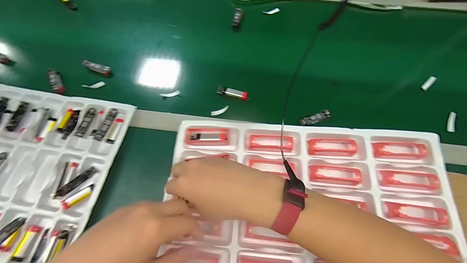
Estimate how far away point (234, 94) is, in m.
0.465
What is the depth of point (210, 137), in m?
0.388
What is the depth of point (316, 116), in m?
0.436
